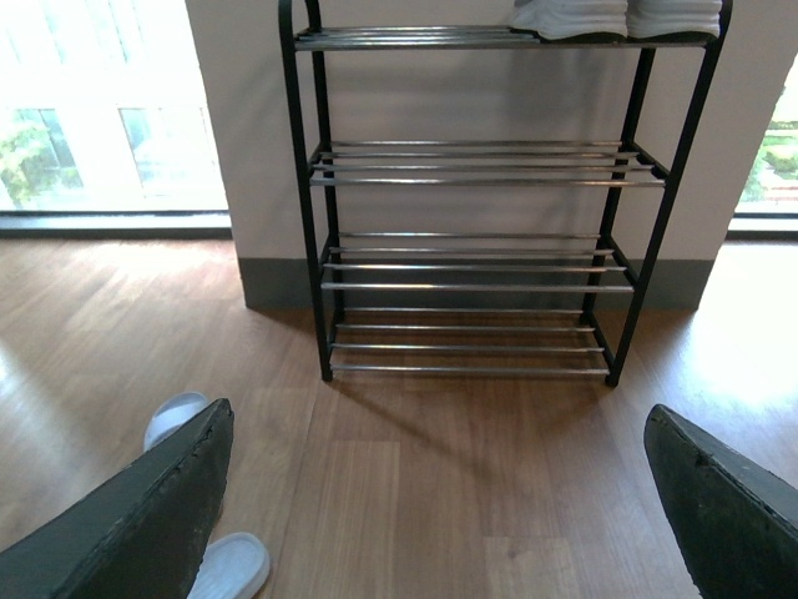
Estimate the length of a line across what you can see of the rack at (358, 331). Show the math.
True span ≈ 49.8 cm
Edge pixels: (299, 192), (676, 192)
Span in the image = 676 - 299 = 377 px
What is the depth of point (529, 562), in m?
0.583
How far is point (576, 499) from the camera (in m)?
0.649
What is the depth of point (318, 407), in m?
0.788
